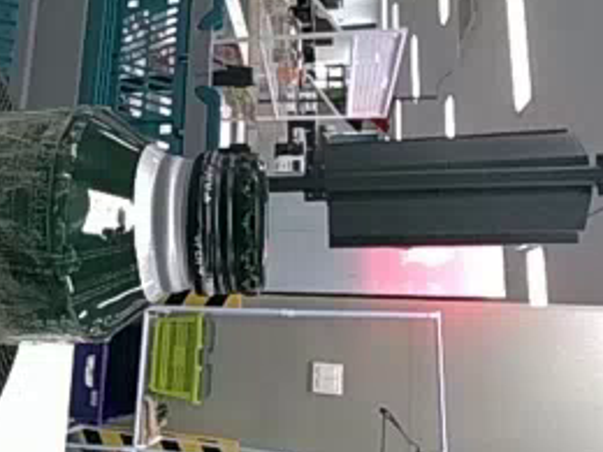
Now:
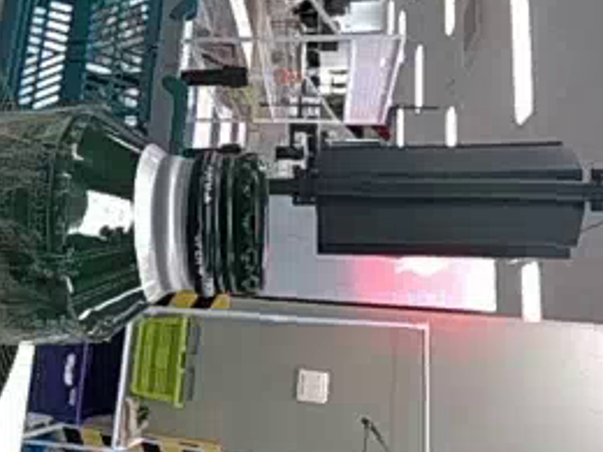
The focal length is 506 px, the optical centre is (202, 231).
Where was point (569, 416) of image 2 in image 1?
[582, 397]
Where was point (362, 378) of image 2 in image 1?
[376, 369]
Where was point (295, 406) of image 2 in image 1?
[311, 399]
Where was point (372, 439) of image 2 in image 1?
[390, 428]
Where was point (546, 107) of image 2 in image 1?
[545, 93]
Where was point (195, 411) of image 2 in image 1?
[213, 407]
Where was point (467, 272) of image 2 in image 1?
[473, 261]
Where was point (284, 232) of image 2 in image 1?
[292, 228]
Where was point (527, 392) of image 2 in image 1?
[540, 376]
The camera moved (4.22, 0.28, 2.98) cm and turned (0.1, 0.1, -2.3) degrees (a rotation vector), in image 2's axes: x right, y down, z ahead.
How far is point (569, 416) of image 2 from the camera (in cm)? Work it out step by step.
Match in image 1: (582, 397)
Lens distortion: small
With the camera's turn undone = (582, 397) rotated by (-0.1, -0.1, 2.3) degrees = (574, 413)
Shift in x = 574 − 569 = 5 px, too small to triangulate
Estimated depth ≈ 183.4 cm
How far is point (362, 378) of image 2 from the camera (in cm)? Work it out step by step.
Match in image 1: (376, 369)
Lens distortion: small
With the camera's turn undone = (376, 369) rotated by (-0.1, -0.1, 2.3) degrees = (369, 377)
Shift in x = 369 − 362 = 7 px, too small to triangulate
Estimated depth ≈ 203.8 cm
